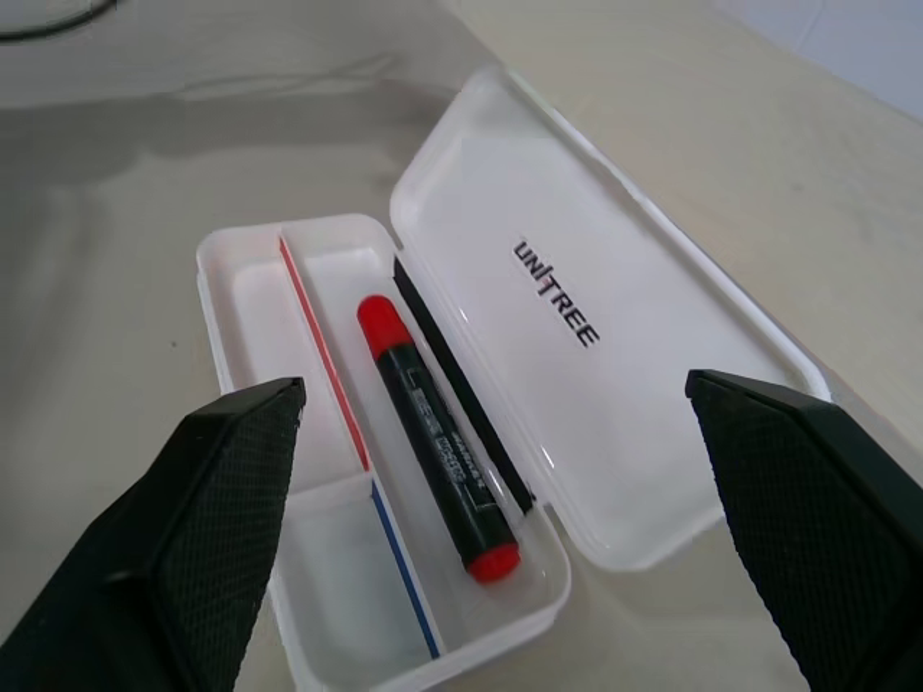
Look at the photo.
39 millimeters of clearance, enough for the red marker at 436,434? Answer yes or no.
yes
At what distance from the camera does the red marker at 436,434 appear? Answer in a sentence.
The estimated depth of the red marker at 436,434 from the camera is 0.199 meters.
